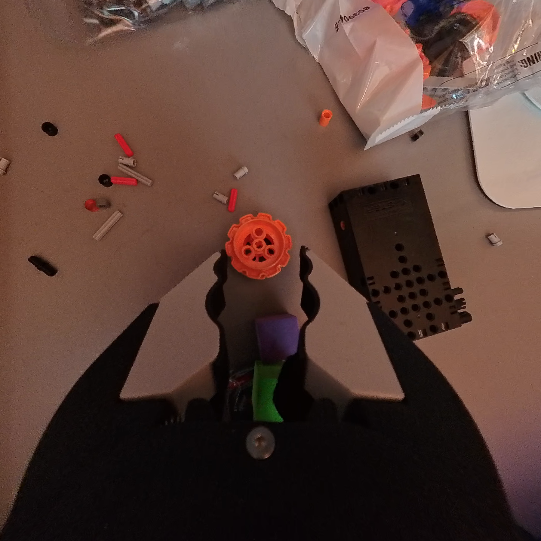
Distance (the spot at (231, 450), the spot at (32, 150)) (cm)	21.8
true distance the spot at (431, 272) to the spot at (72, 317) (cm)	23.5
est. distance the spot at (442, 111) to the spot at (210, 270) (cm)	20.5
the spot at (231, 450) distance from viewpoint (cm)	4.7
range to the spot at (272, 420) (cm)	12.7
